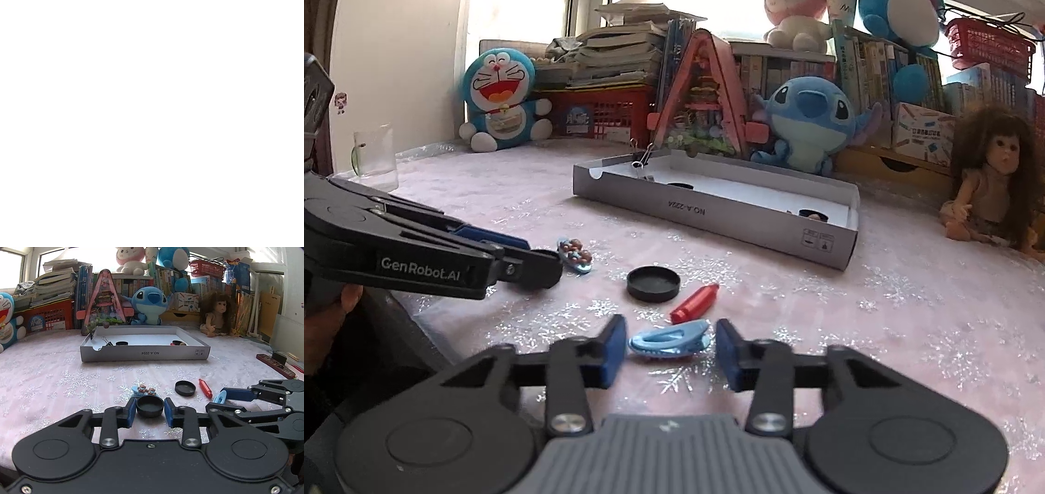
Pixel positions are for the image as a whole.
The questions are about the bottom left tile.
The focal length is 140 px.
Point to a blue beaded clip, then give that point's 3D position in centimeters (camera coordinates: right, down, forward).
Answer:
(144, 390), at (-0.9, 3.3, 19.7)

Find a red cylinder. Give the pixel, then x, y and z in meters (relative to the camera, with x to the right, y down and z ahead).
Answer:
[205,388], at (0.088, 0.036, 0.217)

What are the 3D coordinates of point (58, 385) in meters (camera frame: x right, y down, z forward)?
(-0.157, 0.032, 0.202)

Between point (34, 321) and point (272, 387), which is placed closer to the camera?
point (272, 387)

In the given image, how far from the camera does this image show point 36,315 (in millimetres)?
448

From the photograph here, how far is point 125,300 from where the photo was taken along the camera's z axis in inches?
21.62

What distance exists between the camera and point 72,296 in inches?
19.10

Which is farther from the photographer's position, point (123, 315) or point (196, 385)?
point (123, 315)

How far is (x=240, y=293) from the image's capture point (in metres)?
0.67

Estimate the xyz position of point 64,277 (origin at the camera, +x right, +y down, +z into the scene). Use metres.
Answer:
(-0.357, -0.367, 0.417)

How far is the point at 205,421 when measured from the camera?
0.304 feet

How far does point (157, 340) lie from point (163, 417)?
1.034 ft

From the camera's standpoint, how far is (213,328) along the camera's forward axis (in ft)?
1.84

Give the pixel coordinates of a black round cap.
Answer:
[150, 405]

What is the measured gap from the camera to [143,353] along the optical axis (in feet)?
0.98

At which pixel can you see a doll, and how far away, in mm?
(216, 315), 607 mm

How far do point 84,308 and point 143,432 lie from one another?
1.904 feet

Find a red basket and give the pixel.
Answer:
(47,321)

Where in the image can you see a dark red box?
(273, 365)

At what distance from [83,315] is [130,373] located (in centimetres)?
39.0

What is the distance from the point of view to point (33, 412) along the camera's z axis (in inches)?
5.41

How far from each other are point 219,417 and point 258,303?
99.3 centimetres

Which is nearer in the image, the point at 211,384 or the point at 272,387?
the point at 272,387
